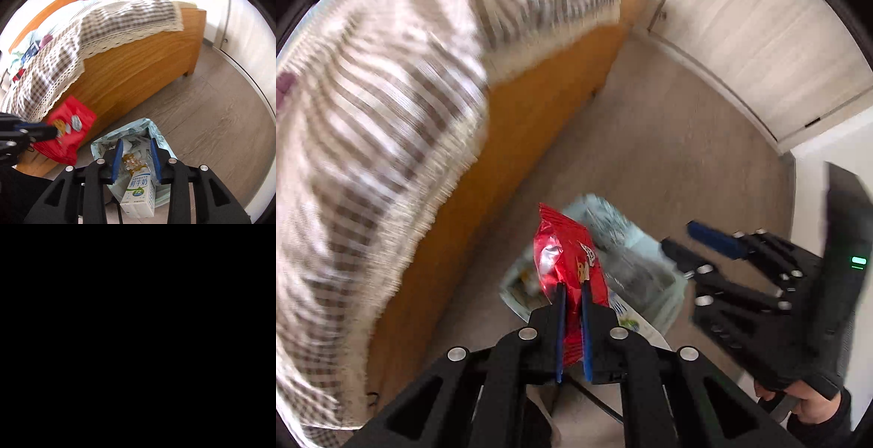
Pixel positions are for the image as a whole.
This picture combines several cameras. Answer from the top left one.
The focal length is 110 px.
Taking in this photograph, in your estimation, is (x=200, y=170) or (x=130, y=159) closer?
(x=200, y=170)

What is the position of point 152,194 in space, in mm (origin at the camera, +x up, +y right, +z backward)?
(-237, 46, -249)

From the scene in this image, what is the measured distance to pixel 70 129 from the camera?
11.9cm

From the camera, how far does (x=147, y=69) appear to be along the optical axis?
33.9 cm

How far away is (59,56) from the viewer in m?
0.145

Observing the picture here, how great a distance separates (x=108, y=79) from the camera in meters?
0.276

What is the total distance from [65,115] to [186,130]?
0.489m

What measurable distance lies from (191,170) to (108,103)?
0.334m

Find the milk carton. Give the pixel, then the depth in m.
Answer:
(138, 189), 0.247 m

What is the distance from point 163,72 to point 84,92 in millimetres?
310

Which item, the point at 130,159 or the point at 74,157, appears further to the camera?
the point at 130,159

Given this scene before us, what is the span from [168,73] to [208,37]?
71.2 cm

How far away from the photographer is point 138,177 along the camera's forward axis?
0.324 metres

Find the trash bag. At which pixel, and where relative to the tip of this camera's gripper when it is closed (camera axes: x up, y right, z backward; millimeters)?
(138,131), offset (-15, 2, -198)

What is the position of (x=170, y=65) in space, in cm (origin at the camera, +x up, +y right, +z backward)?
(19.8, 13.3, -38.9)

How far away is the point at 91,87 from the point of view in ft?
0.854

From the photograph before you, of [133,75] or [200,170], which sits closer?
[200,170]

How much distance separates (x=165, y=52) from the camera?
0.310m

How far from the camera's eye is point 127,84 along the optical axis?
33.8 cm
